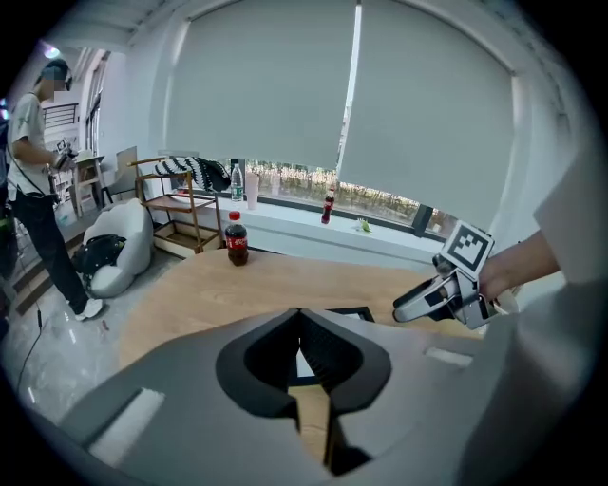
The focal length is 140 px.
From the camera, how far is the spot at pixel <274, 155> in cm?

96.2 centimetres or so.

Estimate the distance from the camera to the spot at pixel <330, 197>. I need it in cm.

Roughly 92.3 centimetres.

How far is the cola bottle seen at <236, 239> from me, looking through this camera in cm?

That's 36.7 centimetres.

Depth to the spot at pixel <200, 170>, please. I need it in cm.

Close to 69.5 centimetres.

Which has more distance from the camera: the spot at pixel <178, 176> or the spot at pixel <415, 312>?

The spot at pixel <178, 176>, it's more distant.

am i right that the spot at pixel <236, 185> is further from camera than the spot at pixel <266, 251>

No

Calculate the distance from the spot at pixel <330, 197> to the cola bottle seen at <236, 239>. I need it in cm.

I get 72.3 centimetres.

